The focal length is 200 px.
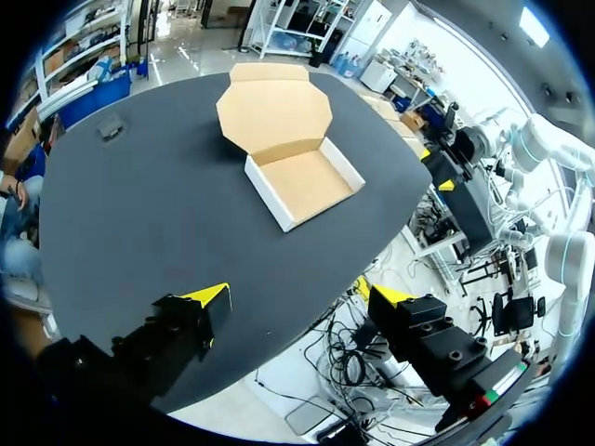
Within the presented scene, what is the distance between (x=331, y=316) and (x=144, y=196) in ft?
3.187

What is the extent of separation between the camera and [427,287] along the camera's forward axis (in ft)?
4.693

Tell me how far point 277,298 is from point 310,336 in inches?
29.57

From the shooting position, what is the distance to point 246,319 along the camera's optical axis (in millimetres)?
240

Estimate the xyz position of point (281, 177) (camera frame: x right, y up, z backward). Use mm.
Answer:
(-34, 77, -366)

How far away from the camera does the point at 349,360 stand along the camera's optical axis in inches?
32.15

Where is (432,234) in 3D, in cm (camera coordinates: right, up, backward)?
(129.8, -15.9, -159.0)

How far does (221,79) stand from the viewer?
18.15 inches

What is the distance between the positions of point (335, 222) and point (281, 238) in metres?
0.113

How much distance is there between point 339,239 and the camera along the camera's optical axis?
1.163 ft

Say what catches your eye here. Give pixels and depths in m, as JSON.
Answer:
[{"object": "box", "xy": [302, 181], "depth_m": 0.380}]

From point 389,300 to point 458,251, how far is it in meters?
1.812

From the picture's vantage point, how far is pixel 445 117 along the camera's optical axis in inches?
98.44

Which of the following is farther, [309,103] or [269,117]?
[309,103]

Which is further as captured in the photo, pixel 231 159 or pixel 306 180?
pixel 306 180

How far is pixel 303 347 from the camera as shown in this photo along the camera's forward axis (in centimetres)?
80.8

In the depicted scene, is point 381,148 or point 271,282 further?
point 381,148

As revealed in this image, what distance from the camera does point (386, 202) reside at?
453 millimetres
